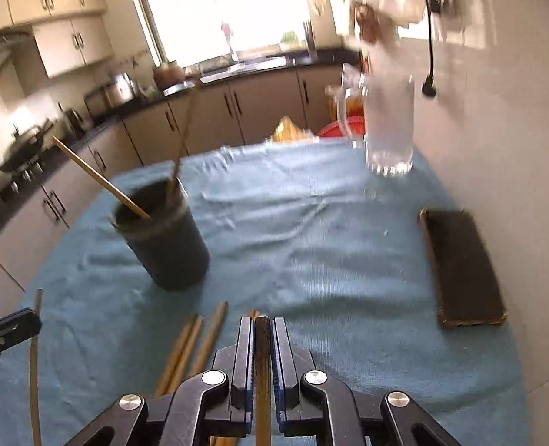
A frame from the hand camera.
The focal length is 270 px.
depth separation the surface at (176, 425) to the surface at (354, 319) = 174 millimeters
the surface at (391, 263) camera distance = 261 millimeters
depth reading for the surface at (385, 95) = 324 millimeters
excess range of the surface at (259, 127) relative to the surface at (124, 274) = 1112 millimeters
